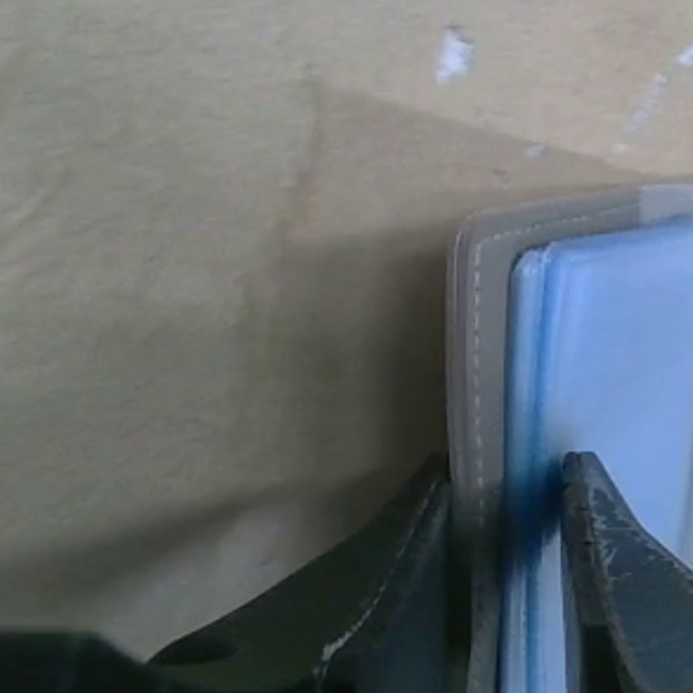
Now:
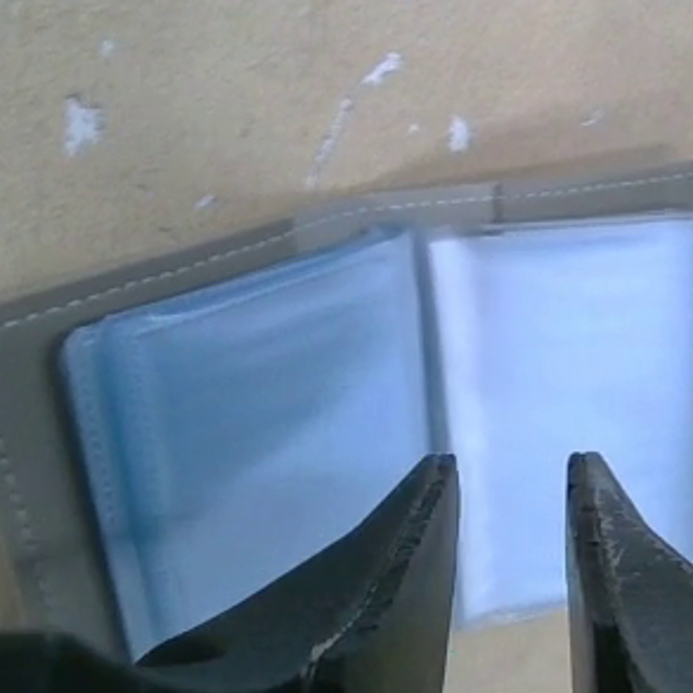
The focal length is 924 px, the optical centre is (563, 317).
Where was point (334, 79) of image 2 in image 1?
[655, 53]
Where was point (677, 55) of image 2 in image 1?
out of view
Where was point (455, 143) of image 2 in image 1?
out of view
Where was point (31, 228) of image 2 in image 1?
[397, 149]
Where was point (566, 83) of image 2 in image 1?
out of view
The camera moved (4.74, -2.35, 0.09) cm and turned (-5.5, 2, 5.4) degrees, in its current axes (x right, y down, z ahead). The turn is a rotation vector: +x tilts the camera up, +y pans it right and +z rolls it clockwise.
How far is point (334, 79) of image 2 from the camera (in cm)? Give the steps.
In image 1: (655, 53)
Lens distortion: small
Corrected for the turn = (655, 53) rotated by (5.5, -2, -5.4) degrees = (595, -51)
Shift in x = 595 - 334 = 261 px
Pixels from centre = 595 - 563 = 32 px
Depth = (focal length * move right - pixels from centre * move ahead) / shift = (924 * 4.74 - 32 * 0.09) / 261 = (4379.76 - 2.88) / 261 = 4376.88 / 261 = 16.8 cm
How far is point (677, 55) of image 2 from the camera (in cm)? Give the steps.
In image 1: out of view, so can't triangulate
Depth: about 22.3 cm
